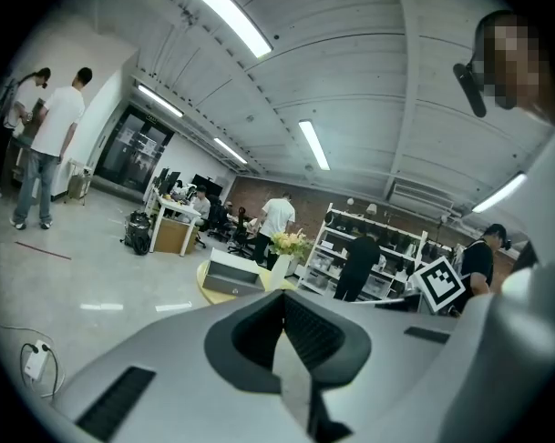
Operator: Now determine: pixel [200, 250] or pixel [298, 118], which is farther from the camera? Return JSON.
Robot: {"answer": "pixel [200, 250]"}
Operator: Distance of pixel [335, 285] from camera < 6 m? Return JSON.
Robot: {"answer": true}
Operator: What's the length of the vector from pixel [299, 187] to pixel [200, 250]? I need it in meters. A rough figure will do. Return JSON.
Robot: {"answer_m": 3.2}
